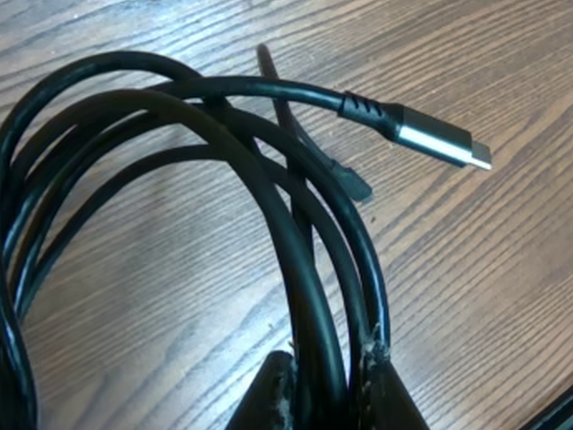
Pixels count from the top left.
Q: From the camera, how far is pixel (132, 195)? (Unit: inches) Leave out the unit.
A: 10.8
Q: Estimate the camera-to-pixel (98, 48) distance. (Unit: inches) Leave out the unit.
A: 10.2
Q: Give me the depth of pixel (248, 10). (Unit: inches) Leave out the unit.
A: 10.8
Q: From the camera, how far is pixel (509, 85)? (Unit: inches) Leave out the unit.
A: 12.9
